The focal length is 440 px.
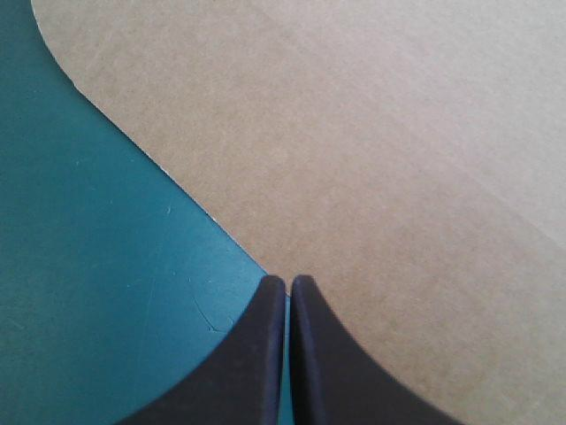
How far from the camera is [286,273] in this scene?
21.2cm

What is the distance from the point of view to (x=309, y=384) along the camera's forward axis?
7.1 cm

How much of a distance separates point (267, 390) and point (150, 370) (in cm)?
16.0

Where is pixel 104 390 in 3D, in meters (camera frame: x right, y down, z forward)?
(-0.083, 0.093, 0.206)

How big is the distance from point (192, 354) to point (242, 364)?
14.4cm

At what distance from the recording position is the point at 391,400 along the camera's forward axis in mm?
66

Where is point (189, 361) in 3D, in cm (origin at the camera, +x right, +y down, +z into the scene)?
(-4.3, 8.0, 20.7)

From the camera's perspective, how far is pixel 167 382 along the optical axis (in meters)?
0.206

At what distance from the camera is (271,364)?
78 millimetres

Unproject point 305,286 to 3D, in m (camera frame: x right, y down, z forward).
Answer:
(0.006, 0.024, 0.110)

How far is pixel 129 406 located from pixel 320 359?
16.2 cm

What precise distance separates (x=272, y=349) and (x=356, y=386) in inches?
0.73

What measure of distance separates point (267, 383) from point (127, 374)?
0.164 m

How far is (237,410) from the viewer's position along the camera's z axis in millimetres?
62

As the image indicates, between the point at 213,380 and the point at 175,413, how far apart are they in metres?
0.011

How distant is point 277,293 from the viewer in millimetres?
105

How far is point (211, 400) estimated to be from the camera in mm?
64

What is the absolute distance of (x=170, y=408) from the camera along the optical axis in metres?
0.062
